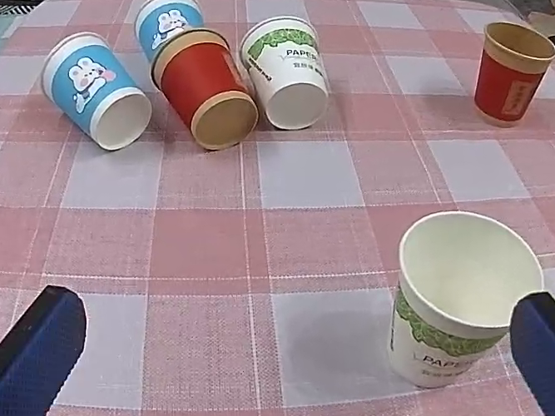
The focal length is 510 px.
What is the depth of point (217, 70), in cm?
40.2
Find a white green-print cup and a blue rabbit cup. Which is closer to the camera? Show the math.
White green-print cup: pixel (288, 85), depth ≈ 41.0 cm
Blue rabbit cup: pixel (95, 103), depth ≈ 37.1 cm
Comparison: 37.1 < 41.0
Closer to the camera: blue rabbit cup
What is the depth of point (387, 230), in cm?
36.3
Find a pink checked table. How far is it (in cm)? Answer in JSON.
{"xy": [228, 222], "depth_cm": 35.6}
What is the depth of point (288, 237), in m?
0.350
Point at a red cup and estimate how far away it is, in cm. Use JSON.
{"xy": [207, 99], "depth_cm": 38.5}
